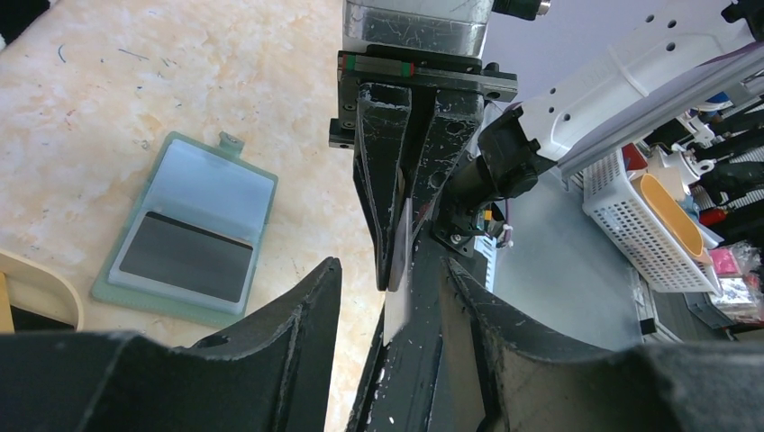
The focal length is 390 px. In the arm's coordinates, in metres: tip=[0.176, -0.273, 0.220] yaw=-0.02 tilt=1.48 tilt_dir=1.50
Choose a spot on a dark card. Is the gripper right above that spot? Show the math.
Dark card: at (186, 256)
Where the gripper would land: (243, 372)
Offset right in the image ≈ -0.063 m
Offset up in the image ≈ 0.073 m
Image right, in the arm's axes = (cos(yaw), sin(yaw)) = (cos(-0.02), sin(-0.02)) = (1.000, -0.020)
Image up, in the arm's axes = (-sin(yaw), cos(yaw)) = (0.020, 1.000)
Move = offset right · image right + offset up · image up = -0.063 · (1.000, -0.020) + 0.073 · (0.020, 1.000) = (-0.062, 0.074) m
Goal = tip + move = (0.176, -0.273) + (-0.062, 0.074) = (0.114, -0.199) m
Distance to move = √((-0.062)² + 0.074²) = 0.097 m
Lined up (within 0.02 m)? 0.097 ≥ 0.02, so no
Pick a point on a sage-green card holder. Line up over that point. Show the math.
Sage-green card holder: at (185, 189)
Where the gripper would land: (243, 372)
Offset right in the image ≈ -0.081 m
Offset up in the image ≈ 0.132 m
Image right, in the arm's axes = (cos(yaw), sin(yaw)) = (cos(-0.02), sin(-0.02)) = (1.000, -0.020)
Image up, in the arm's axes = (-sin(yaw), cos(yaw)) = (0.020, 1.000)
Move = offset right · image right + offset up · image up = -0.081 · (1.000, -0.020) + 0.132 · (0.020, 1.000) = (-0.078, 0.134) m
Goal = tip + move = (0.176, -0.273) + (-0.078, 0.134) = (0.098, -0.139) m
Distance to move = √((-0.078)² + 0.134²) = 0.155 m
Lined up before moving (within 0.02 m)? 0.155 ≥ 0.02, so no
